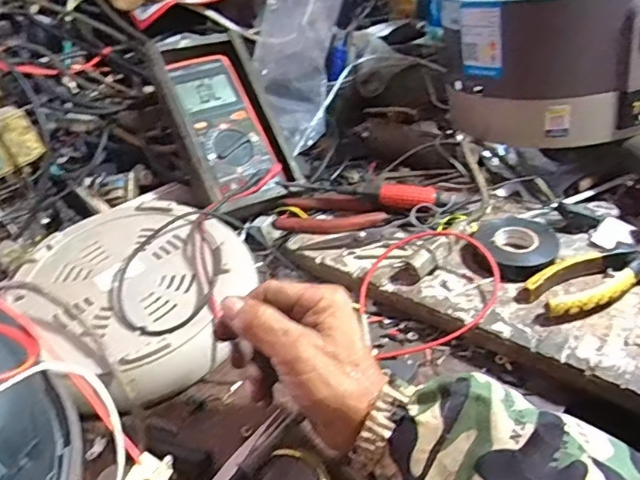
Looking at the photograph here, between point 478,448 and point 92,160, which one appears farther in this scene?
point 92,160

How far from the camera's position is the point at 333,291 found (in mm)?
345

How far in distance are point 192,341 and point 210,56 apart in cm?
34.8

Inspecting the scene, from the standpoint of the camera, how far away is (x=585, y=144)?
53.3 centimetres

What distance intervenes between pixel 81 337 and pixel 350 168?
0.354 meters

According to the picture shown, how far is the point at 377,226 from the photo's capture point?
557mm

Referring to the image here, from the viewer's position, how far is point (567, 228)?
525 mm

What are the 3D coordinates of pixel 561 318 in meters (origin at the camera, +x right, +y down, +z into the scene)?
(0.193, 0.063, 0.430)

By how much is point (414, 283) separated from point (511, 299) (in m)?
0.083

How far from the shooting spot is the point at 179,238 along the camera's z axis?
51.9 cm

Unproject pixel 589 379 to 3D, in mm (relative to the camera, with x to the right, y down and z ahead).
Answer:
(199, 103, 396)

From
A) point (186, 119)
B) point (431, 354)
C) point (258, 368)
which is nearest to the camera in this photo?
point (258, 368)

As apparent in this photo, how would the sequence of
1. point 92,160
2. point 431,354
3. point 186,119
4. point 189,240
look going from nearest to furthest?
point 431,354 → point 189,240 → point 186,119 → point 92,160

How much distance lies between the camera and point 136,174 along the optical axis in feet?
2.058

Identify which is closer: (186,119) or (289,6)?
(186,119)

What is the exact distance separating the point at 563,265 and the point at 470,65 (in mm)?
220

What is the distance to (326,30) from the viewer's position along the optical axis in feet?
2.302

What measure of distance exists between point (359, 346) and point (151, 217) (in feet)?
0.973

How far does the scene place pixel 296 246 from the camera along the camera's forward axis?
21.43 inches

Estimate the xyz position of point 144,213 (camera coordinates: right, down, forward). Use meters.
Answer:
(-0.176, -0.026, 0.549)

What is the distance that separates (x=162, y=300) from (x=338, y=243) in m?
0.173

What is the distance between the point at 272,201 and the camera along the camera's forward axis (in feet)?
1.934

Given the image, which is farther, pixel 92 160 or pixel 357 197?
pixel 92 160
